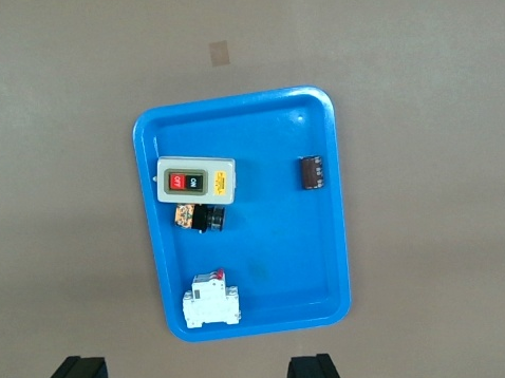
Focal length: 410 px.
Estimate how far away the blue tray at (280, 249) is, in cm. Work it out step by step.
True size ~ 32.8 cm
Edges: (229, 97), (262, 332)
Size in the image = sqrt((262 - 229)**2 + (332 - 97)**2) = 237 px
Depth = focal length * true size / size in the image = 410 * 32.8 / 237 = 56.7 cm
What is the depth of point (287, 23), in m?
0.528
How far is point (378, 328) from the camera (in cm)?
61.6
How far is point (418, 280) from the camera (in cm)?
59.8
